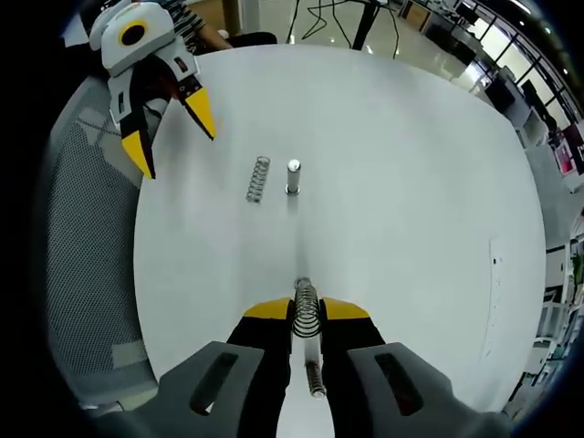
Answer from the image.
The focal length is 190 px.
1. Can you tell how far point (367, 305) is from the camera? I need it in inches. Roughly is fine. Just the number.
7
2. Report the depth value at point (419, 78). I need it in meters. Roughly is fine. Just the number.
0.31
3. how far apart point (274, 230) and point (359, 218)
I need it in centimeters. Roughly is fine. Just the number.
10
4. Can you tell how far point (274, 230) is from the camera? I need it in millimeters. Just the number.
205
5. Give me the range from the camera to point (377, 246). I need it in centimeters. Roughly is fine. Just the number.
21
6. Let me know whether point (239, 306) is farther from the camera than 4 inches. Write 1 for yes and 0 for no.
1
